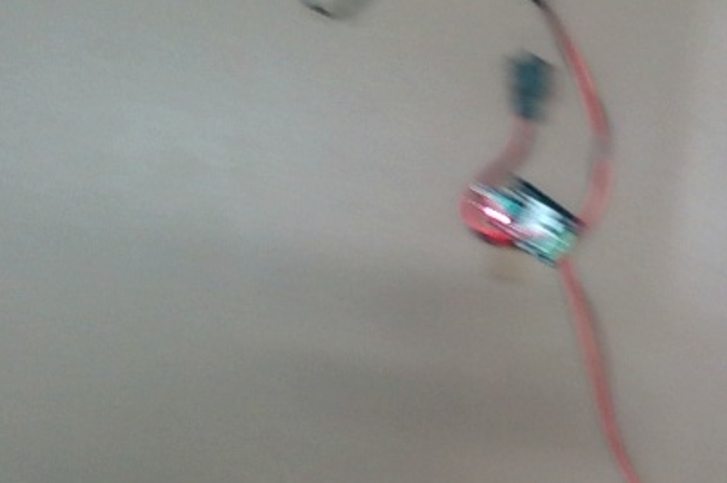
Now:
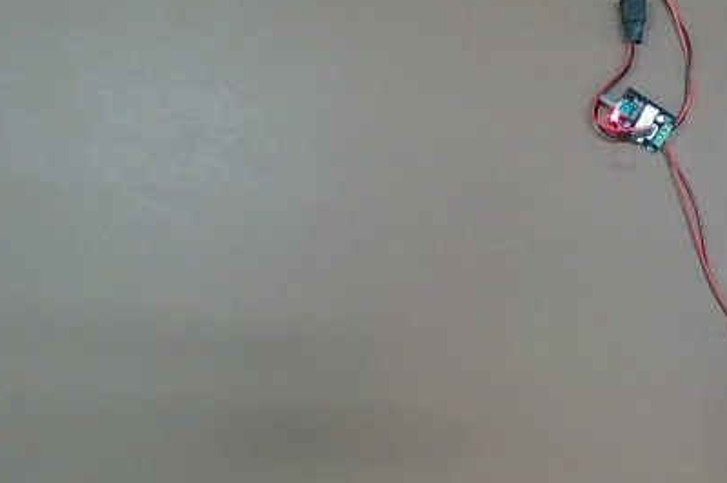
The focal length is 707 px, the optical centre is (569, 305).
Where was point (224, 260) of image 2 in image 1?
[30, 354]
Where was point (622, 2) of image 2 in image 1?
[512, 66]
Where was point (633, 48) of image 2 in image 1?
[526, 125]
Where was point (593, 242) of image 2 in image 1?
[464, 374]
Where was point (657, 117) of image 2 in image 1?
[550, 219]
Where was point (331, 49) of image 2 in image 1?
[162, 110]
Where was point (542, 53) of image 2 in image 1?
[413, 127]
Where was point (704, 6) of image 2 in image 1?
[628, 74]
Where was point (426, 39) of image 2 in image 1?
[272, 102]
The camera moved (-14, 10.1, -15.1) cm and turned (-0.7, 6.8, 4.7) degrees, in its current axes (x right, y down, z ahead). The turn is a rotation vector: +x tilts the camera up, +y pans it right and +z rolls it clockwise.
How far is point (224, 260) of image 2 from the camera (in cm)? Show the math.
Match in image 1: (30, 354)
Lens distortion: small
Corrected for the turn = (30, 354) rotated by (0.7, -6.8, -4.7) degrees = (-109, 402)
Parallax in x = -109 - 224 = -333 px
Pixels from centre = -109 - 569 = -678 px
Depth = (focal length · move right - pixels from centre · move ahead) / parallax = (707 · (-14) - (-678) · (-15.1)) / (-333) = (-9898 - 10237.8) / (-333) = -20135.8 / (-333) = 60.5 cm
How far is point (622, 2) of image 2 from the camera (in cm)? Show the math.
Match in image 1: (512, 66)
Lens distortion: small
Corrected for the turn = (512, 66) rotated by (0.7, -6.8, -4.7) degrees = (406, 61)
Parallax in x = 406 - 622 = -216 px
Pixels from centre = 406 - 569 = -163 px
Depth = (focal length · move right - pixels from centre · move ahead) / parallax = (707 · (-14) - (-163) · (-15.1)) / (-216) = (-9898 - 2461.3) / (-216) = -12359.3 / (-216) = 57.2 cm
